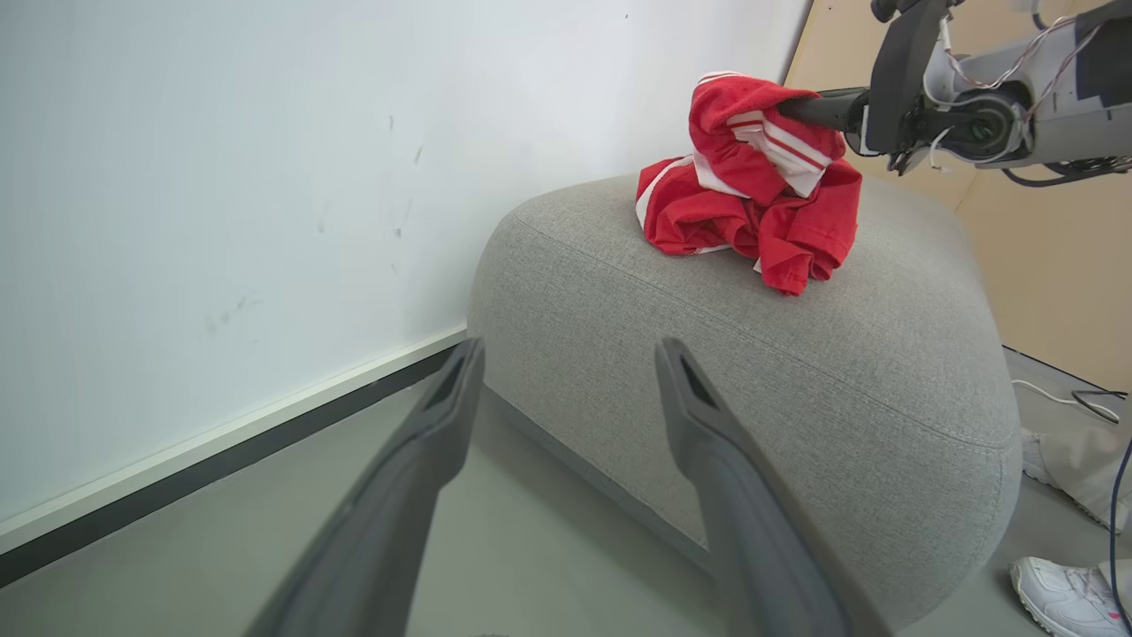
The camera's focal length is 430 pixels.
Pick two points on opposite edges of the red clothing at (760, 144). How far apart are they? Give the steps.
Actual size ≈ 13.3 cm
Edges: (737, 252), (774, 83)
Apparent size = sqrt((774 - 737)^2 + (252 - 83)^2) = 173 px
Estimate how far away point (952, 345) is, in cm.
35.4
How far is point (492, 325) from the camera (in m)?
0.50
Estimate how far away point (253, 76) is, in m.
0.34
